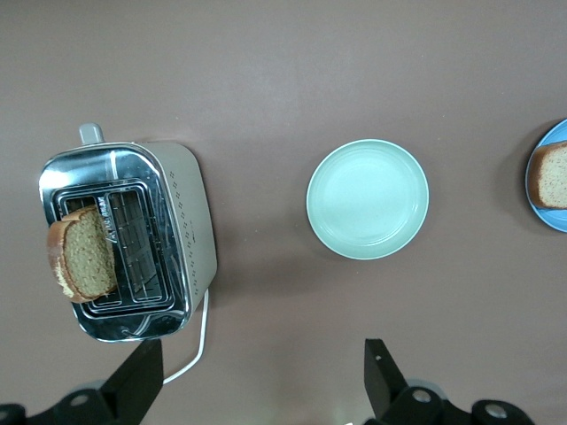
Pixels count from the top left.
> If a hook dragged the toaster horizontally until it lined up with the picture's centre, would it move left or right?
right
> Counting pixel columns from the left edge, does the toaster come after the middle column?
no
